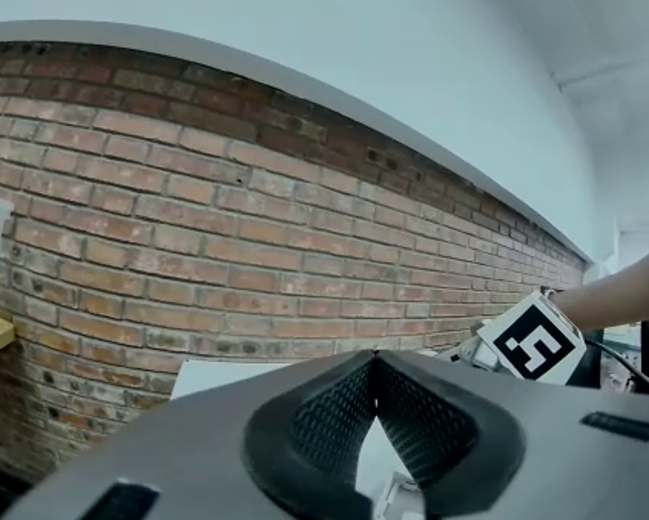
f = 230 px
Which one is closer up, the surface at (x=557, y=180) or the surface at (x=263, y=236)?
The surface at (x=263, y=236)

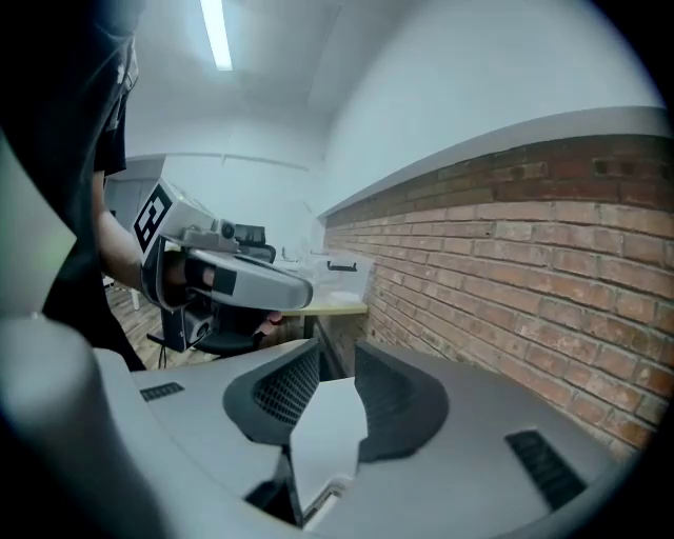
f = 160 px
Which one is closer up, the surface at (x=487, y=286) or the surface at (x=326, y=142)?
The surface at (x=487, y=286)

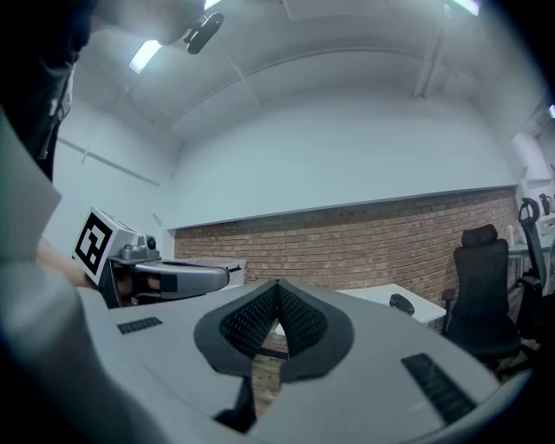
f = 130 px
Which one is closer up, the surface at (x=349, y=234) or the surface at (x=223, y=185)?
The surface at (x=349, y=234)

